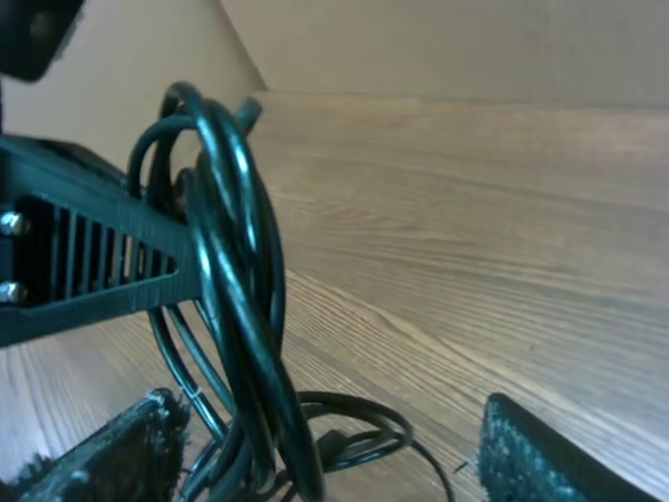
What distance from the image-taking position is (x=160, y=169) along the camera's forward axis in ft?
0.482

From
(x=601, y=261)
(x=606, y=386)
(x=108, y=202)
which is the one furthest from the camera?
(x=601, y=261)

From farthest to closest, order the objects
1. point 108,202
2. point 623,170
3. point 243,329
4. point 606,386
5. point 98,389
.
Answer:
point 98,389 → point 623,170 → point 606,386 → point 108,202 → point 243,329

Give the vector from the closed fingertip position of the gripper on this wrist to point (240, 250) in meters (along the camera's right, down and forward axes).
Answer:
(-0.022, -0.034, 0.006)

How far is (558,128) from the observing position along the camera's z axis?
568 millimetres

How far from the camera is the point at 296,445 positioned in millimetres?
98

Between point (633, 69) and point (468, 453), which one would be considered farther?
point (633, 69)

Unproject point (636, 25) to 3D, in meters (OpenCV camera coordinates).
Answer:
(0.321, -0.240, 0.472)

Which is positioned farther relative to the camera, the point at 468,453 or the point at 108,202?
the point at 468,453

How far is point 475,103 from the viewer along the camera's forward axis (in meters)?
0.677

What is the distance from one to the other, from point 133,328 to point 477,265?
19.62 inches

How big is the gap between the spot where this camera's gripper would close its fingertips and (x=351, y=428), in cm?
35.6

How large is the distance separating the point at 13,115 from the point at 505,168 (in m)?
0.827

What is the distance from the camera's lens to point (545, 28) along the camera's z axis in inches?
21.08

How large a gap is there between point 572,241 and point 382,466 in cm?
28.6

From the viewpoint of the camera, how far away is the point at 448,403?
1.314 ft

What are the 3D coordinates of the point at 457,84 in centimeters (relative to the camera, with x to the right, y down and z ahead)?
(18.8, -25.4, 68.4)

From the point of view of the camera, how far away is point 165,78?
0.958 m

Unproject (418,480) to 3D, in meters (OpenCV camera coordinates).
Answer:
(0.069, 0.188, 0.370)

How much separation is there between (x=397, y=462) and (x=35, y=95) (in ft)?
2.830

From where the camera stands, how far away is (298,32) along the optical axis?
83.2cm

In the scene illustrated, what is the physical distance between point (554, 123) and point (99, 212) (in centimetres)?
58.6

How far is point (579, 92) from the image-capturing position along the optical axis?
0.569m

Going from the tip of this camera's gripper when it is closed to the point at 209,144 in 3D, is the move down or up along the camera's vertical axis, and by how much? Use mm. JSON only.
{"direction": "up", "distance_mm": 60}

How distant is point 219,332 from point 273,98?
0.987 metres

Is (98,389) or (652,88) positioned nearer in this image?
(652,88)

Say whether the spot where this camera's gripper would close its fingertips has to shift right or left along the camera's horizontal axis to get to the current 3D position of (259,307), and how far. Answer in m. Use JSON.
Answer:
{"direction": "left", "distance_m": 0.017}
